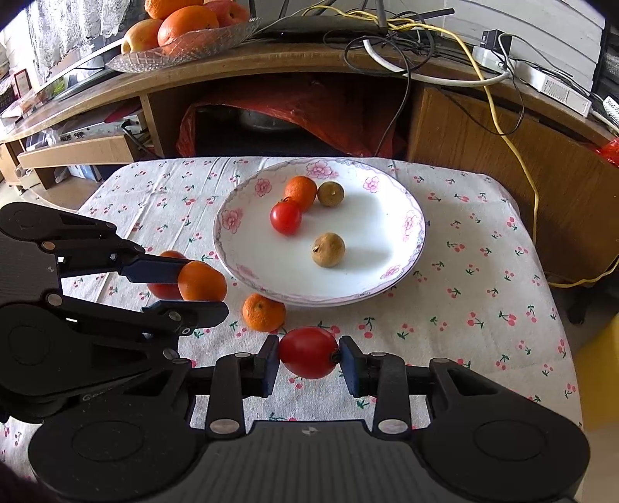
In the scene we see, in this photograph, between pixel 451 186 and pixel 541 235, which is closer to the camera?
pixel 451 186

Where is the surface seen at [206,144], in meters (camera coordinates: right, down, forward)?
(-0.177, -0.216, 0.426)

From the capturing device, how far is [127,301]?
22.5 cm

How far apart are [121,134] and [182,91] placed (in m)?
0.128

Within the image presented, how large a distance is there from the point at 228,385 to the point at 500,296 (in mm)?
238

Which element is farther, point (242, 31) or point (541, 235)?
point (541, 235)

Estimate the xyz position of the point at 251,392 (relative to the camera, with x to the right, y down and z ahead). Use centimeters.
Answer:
(-2.1, 4.3, 9.5)

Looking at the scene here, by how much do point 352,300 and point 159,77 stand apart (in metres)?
0.374

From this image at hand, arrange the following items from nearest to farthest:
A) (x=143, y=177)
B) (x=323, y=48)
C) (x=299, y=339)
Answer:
(x=299, y=339) < (x=323, y=48) < (x=143, y=177)

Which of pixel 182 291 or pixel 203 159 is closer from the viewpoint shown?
pixel 182 291

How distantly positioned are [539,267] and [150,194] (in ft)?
1.505

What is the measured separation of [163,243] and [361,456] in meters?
0.283

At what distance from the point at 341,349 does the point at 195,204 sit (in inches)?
9.76

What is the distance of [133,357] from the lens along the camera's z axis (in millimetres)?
93

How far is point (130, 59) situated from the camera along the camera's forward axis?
231 mm

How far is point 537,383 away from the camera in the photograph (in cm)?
16.2

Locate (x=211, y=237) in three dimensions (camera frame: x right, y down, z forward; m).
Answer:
(-0.100, -0.035, 0.273)

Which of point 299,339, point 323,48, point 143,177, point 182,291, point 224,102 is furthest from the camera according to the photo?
point 224,102

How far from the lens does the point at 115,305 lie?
223 mm

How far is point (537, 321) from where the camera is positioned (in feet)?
0.641

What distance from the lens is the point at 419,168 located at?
0.314 meters

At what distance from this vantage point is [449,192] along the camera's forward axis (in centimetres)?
29.5

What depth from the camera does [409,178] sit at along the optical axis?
308mm
